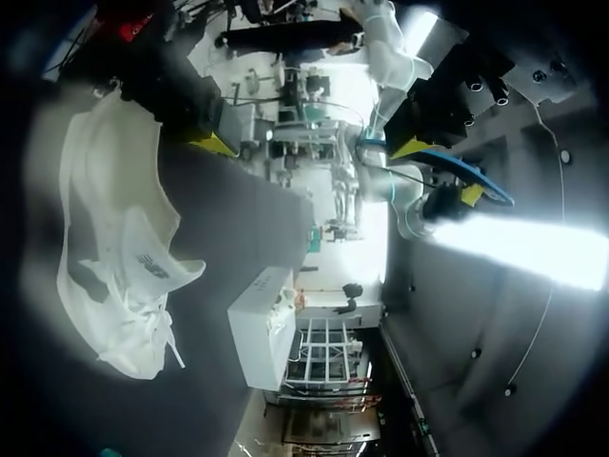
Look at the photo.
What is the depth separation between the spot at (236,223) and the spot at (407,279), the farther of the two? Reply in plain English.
The distance from the camera to the spot at (407,279) exceeds that to the spot at (236,223) by 3.70 metres.
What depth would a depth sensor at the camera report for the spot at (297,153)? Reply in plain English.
Seen from the camera, the spot at (297,153) lies at a depth of 4.10 metres.
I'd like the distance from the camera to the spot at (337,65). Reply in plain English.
The estimated depth of the spot at (337,65) from the camera is 3.63 metres.
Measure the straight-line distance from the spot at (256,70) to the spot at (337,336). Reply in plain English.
The distance from the spot at (256,70) to the spot at (337,336) is 5.81 metres.
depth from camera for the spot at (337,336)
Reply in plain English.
The distance from the camera to the spot at (337,336) is 4.53 metres.
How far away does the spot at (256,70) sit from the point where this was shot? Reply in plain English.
From the viewpoint of this photo, the spot at (256,70) is 2.32 metres away.
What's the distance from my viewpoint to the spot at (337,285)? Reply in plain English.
From the viewpoint of this photo, the spot at (337,285) is 5.04 metres away.
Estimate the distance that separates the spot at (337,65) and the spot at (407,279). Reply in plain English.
Between the spot at (337,65) and the spot at (407,279), the distance is 5.35 metres.
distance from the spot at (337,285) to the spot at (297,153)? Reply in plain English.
The distance of the spot at (337,285) from the spot at (297,153) is about 3.39 metres.
